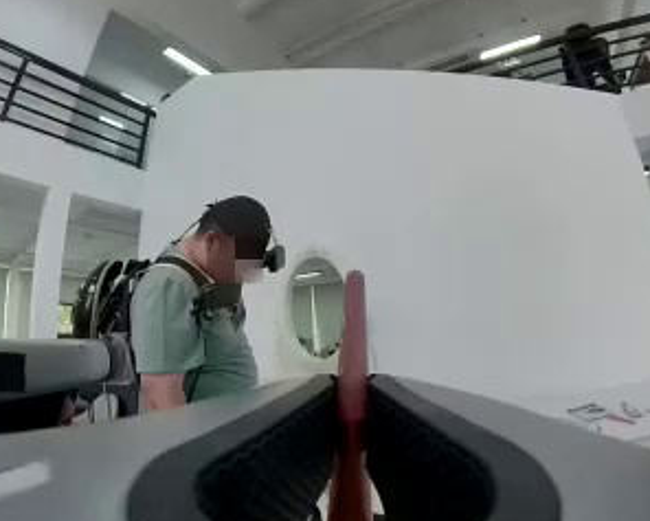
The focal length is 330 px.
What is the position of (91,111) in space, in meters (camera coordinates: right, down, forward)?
(-2.928, -1.756, 3.440)

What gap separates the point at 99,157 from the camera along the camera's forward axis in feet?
10.152

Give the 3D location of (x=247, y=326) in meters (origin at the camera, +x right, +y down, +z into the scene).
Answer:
(-0.528, 0.448, 2.237)

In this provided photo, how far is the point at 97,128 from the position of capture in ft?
11.563

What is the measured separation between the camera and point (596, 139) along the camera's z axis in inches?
45.78

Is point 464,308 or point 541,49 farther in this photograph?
point 541,49

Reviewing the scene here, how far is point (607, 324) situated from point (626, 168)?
69.3 centimetres

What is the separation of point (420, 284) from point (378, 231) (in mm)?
369

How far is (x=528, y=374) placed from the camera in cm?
126.8

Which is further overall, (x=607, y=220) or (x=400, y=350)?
(x=400, y=350)

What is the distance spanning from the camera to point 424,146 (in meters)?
1.661

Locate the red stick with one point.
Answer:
[354,330]

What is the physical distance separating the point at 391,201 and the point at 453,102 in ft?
2.122

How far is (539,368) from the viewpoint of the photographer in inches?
48.97

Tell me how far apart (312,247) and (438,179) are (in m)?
0.807

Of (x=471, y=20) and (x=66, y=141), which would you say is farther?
(x=471, y=20)

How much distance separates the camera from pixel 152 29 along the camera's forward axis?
410.0 centimetres

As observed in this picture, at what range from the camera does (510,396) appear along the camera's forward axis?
1.295m
